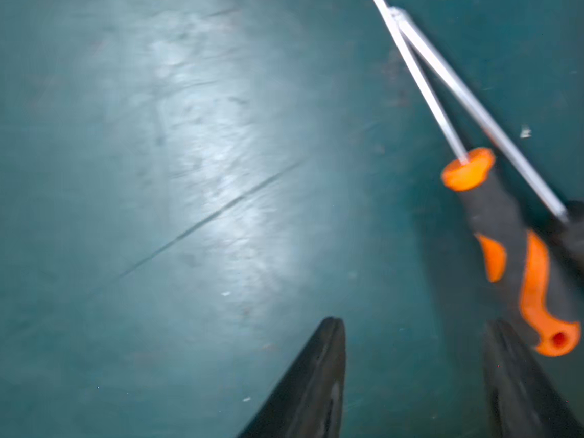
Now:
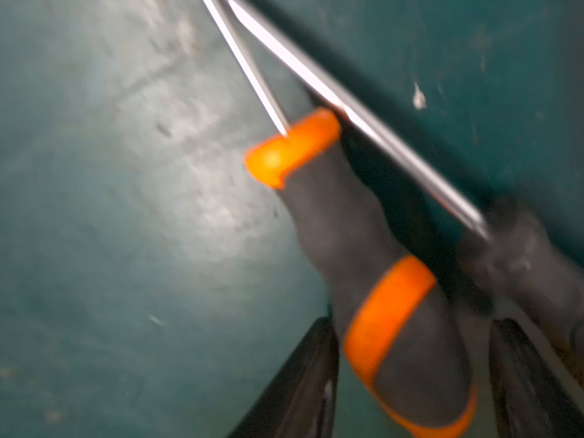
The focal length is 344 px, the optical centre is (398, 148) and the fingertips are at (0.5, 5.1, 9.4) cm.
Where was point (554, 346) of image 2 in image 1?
out of view
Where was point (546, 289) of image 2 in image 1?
out of view
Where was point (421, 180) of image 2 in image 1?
[532, 186]
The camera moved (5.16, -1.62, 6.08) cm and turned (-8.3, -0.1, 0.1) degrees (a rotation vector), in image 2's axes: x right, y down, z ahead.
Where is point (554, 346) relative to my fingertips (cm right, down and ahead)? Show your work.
Same point in image 1: out of view, so can't triangulate
Estimated depth ≈ 9.2 cm
Right of the camera ≈ 4.2 cm
Down from the camera ≈ 5.0 cm
From the fingertips = (right, down, depth) − fingertips = (4.2, 5.0, 9.2) − (0.5, 5.1, 9.4) = (3.7, -0.1, -0.2) cm
Would closing now pinch that exact spot? maybe
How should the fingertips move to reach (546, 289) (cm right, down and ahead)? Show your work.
Same point in image 1: out of view, so can't triangulate
Estimated depth ≈ 8.6 cm
Right of the camera ≈ 3.7 cm
Down from the camera ≈ 3.3 cm
From the fingertips = (right, down, depth) − fingertips = (3.7, 3.3, 8.6) − (0.5, 5.1, 9.4) = (3.2, -1.8, -0.8) cm
Would closing now pinch that exact spot? no
